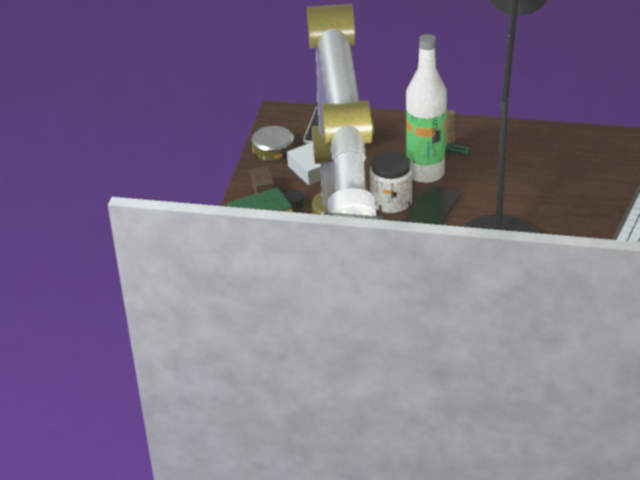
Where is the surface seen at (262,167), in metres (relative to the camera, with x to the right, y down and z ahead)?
(-0.112, -0.142, 2.633)

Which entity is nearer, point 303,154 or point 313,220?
point 313,220

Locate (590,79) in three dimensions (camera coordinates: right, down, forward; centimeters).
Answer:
(94.0, -55.8, 468.0)

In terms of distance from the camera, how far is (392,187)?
8.283ft

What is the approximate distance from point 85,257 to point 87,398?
596mm

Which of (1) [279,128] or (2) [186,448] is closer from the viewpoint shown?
(2) [186,448]

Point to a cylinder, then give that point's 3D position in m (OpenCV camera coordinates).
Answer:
[450, 126], at (0.262, -0.228, 2.703)

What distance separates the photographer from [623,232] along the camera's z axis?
2471 mm

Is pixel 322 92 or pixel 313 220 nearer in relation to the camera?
pixel 313 220

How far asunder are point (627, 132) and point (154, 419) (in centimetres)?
115.6

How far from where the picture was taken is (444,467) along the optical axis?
2.198 metres

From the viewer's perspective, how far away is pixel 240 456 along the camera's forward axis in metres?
2.275

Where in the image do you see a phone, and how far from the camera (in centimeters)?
(433,206), 256.8 centimeters

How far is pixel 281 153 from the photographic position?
2.705m

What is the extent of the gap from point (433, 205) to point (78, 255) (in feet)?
5.672

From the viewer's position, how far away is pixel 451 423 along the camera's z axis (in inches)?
83.91

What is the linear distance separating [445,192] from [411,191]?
77 millimetres

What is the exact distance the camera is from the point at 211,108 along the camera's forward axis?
4623 mm

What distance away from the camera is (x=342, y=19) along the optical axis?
224.3 centimetres
